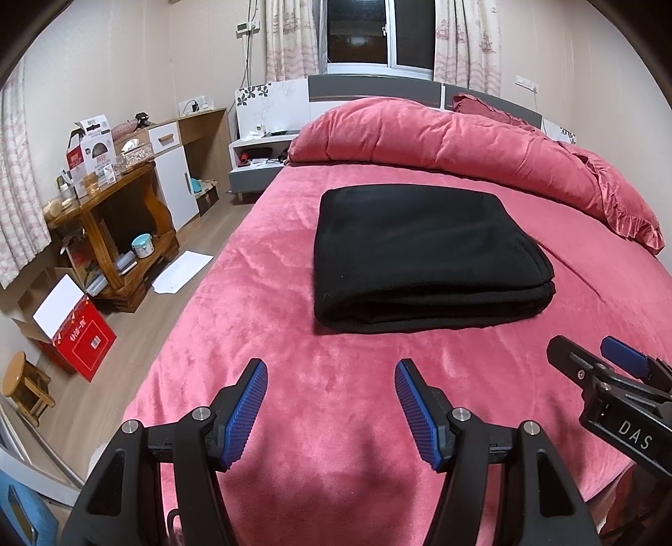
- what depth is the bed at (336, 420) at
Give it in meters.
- 0.188 m
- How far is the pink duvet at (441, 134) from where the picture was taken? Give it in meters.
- 0.574 m
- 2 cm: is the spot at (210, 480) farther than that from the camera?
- Yes
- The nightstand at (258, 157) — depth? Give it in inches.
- 64.3 in
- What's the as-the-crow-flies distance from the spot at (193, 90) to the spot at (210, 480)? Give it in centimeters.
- 242.0 cm
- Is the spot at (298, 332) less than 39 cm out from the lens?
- Yes
